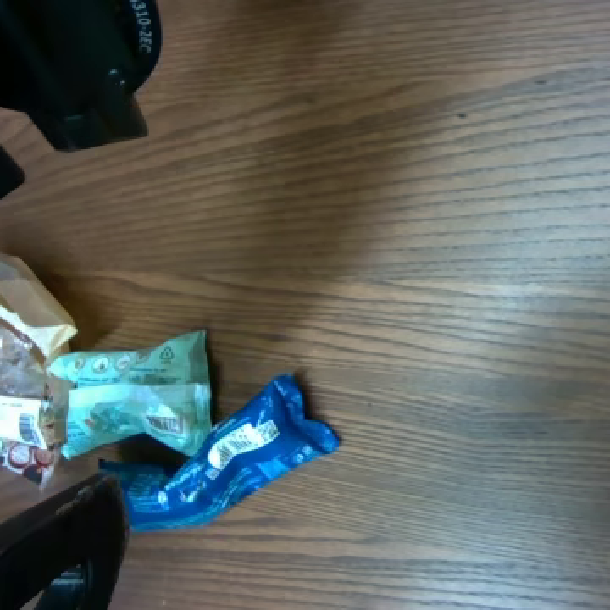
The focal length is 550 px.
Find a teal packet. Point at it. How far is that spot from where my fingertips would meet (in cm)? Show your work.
Where the fingertips would meet: pixel (386, 504), depth ≈ 9.5 cm
Teal packet: pixel (143, 392), depth ≈ 35.8 cm
Forward = object depth - fingertip depth = 35.8 - 9.5 = 26.3 cm
Right of the fingertips ≈ -16.0 cm
Down from the fingertips ≈ 2.4 cm
Distance = sqrt(forward^2 + right^2 + down^2) = sqrt(26.3^2 + (-16.0)^2 + 2.4^2) = 30.9 cm
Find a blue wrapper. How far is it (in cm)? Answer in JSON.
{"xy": [266, 439], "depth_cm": 33.6}
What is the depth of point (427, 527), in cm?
33.9
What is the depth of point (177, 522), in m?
0.35
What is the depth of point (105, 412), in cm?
36.8
